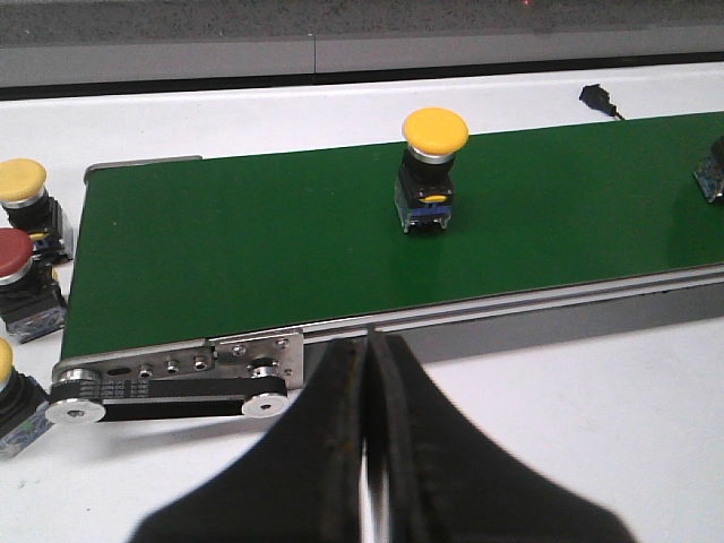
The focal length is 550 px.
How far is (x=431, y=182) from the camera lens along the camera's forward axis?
330mm

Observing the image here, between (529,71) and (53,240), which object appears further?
(529,71)

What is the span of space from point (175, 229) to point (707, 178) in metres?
0.376

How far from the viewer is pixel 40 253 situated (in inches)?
15.99

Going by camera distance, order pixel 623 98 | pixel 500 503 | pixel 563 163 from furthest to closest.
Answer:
pixel 623 98 → pixel 563 163 → pixel 500 503

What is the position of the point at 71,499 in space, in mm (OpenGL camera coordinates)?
(-165, -143, -316)

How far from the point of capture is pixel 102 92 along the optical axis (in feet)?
1.825

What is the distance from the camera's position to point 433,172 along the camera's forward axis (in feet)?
1.060

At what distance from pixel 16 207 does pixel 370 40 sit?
354mm

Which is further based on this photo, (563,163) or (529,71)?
(529,71)

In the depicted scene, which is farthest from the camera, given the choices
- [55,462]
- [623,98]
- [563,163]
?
[623,98]

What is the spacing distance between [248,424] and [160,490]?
0.060 meters

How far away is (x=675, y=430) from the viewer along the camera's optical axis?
363mm

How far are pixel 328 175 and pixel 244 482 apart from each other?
0.342 m

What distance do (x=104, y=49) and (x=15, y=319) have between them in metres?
0.284

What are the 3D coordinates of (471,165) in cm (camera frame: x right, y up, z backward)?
(8.0, 6.0, -41.3)

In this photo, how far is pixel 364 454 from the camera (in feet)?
0.373

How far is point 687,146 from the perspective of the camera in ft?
1.454

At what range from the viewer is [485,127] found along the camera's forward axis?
21.94 inches

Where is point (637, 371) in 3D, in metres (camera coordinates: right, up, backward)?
(0.191, -0.087, -0.390)

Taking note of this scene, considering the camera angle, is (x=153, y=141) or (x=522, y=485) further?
(x=153, y=141)

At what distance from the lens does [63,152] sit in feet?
1.625

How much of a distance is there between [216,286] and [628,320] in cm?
30.0
